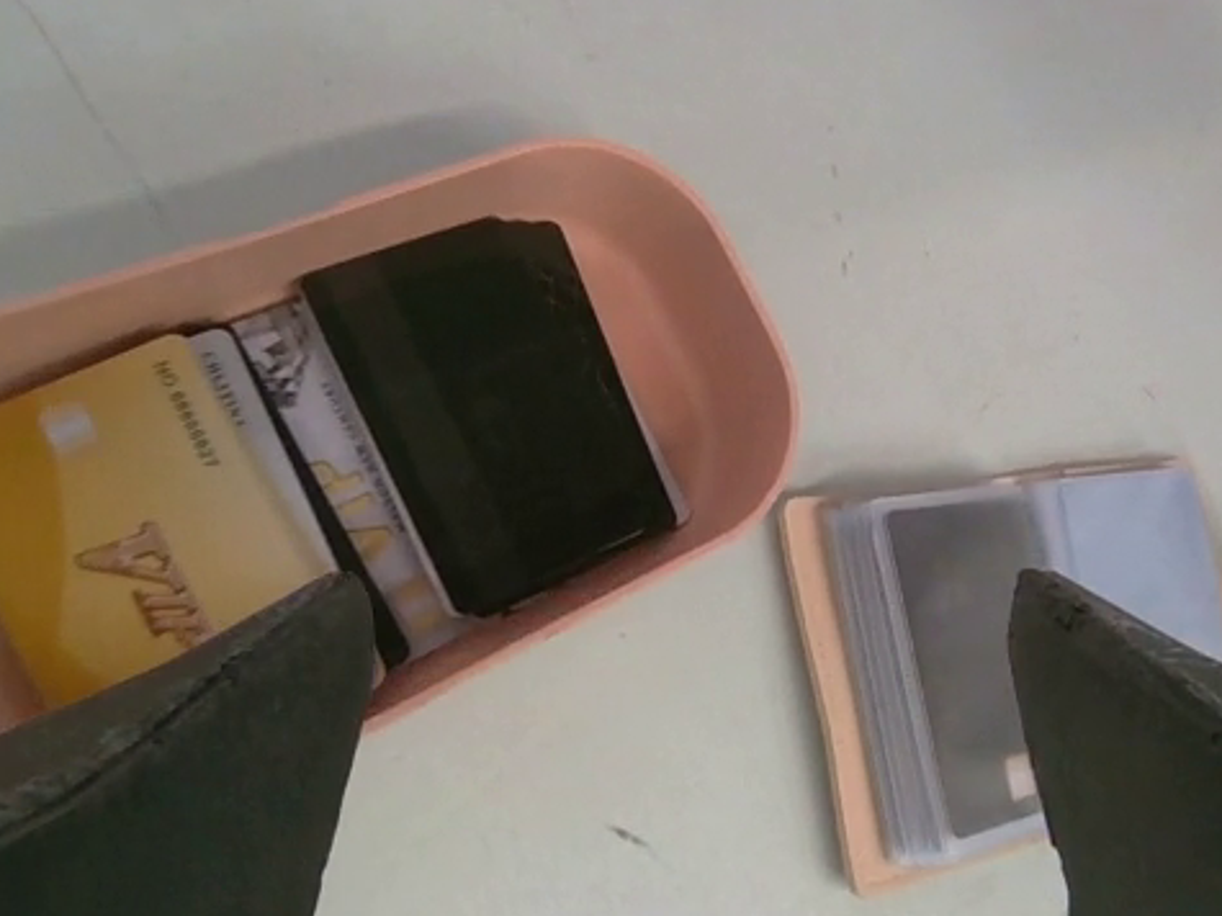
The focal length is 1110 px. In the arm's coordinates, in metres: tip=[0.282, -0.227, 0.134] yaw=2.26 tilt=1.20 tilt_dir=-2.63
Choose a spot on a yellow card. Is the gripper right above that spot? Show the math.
Yellow card: pixel (114, 510)
Spot straight below the gripper: (506, 666)
Offset right in the picture ≈ -0.080 m
Offset up in the picture ≈ 0.028 m
Picture right, in the arm's axes = (cos(yaw), sin(yaw)) = (cos(2.26), sin(2.26)) = (-0.636, 0.772)
Picture up, in the arm's axes = (-sin(yaw), cos(yaw)) = (-0.772, -0.636)
Move = offset right × picture right + offset up × picture up = -0.080 × (-0.636, 0.772) + 0.028 × (-0.772, -0.636) = (0.029, -0.080) m
New position = tip + move = (0.282, -0.227) + (0.029, -0.080) = (0.311, -0.307) m
Length of the move = √(0.029² + (-0.080)²) = 0.085 m
Lined up (within 0.02 m)? 0.085 ≥ 0.02, so no
